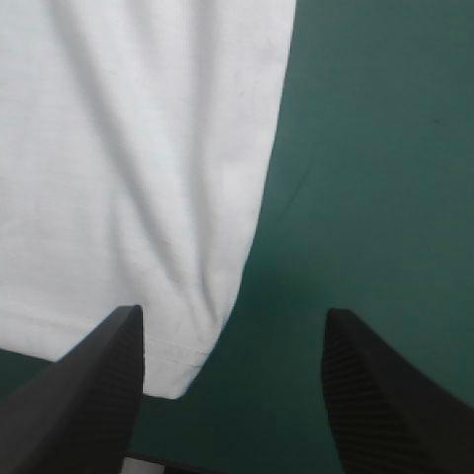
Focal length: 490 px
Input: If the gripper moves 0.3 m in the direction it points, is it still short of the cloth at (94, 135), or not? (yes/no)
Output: no
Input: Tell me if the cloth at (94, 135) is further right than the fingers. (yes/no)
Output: no
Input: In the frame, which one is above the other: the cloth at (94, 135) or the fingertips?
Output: the cloth at (94, 135)
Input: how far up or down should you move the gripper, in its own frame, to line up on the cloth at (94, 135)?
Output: 0.028 m up
